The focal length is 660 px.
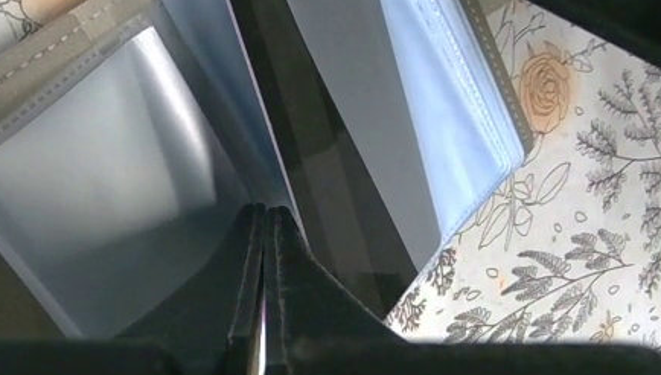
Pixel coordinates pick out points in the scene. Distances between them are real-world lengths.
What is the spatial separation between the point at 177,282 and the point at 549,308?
0.464 feet

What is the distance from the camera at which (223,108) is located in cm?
14.1

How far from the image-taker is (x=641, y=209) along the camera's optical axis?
25.9 centimetres

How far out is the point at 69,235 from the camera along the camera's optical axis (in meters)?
0.119

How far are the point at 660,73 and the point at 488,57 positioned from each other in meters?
0.101

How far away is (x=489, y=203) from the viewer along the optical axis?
20.5 centimetres

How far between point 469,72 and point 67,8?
107mm

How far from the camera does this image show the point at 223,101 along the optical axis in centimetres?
14.0

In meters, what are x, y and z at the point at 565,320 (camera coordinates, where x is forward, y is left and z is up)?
(0.235, -0.080, -0.045)

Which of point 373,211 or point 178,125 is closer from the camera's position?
point 178,125

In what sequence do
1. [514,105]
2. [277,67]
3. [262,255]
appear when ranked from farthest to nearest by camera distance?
[514,105]
[277,67]
[262,255]

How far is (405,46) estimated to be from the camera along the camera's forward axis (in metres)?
0.164

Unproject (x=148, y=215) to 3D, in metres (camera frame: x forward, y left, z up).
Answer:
(0.129, 0.037, -0.006)

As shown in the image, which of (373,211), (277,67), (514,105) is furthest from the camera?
(514,105)

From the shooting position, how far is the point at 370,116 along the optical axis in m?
0.156

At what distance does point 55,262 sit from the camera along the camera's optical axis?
11.8 centimetres

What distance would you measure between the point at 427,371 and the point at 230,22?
11.2cm

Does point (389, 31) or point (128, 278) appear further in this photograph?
point (389, 31)

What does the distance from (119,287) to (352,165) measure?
5.9 cm

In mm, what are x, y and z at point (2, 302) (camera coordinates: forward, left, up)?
(120, 62, -22)

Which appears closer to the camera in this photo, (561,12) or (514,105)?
(561,12)

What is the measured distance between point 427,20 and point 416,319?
8.3 cm

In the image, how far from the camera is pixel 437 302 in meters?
0.195
